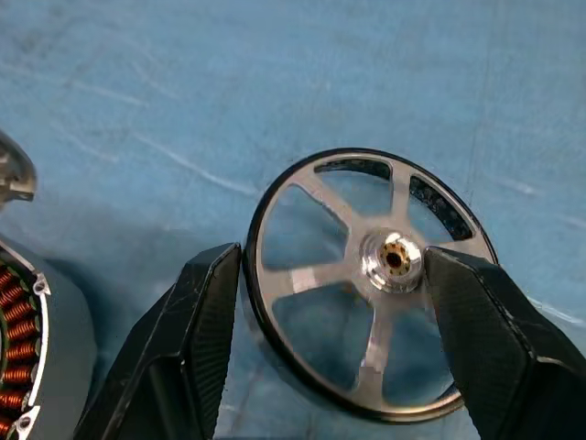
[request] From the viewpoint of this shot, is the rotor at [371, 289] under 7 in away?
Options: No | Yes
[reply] Yes
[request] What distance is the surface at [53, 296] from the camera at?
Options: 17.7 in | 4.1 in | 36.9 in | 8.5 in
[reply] 4.1 in
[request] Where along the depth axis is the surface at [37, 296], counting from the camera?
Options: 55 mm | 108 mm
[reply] 108 mm
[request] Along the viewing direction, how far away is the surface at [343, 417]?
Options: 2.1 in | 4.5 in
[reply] 4.5 in
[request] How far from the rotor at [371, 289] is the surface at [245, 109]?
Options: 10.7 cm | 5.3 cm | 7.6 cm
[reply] 10.7 cm
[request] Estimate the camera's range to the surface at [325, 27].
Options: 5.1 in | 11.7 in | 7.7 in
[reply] 7.7 in
